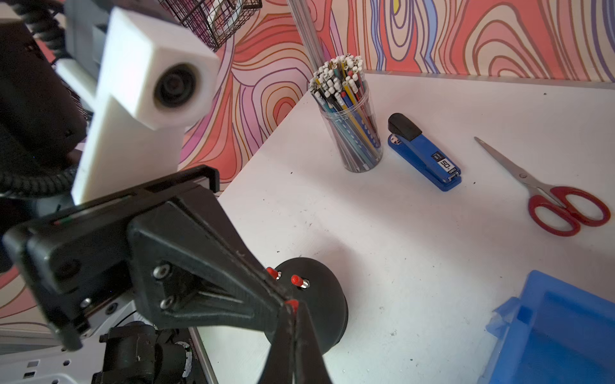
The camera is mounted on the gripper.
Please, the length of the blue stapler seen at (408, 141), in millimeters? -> About 153 millimeters.
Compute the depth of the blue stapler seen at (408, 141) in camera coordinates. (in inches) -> About 14.8 inches.
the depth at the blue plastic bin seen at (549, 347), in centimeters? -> It's roughly 22.7 centimeters from the lens.
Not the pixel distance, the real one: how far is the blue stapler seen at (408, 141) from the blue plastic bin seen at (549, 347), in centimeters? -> Best guess: 28.7 centimeters.
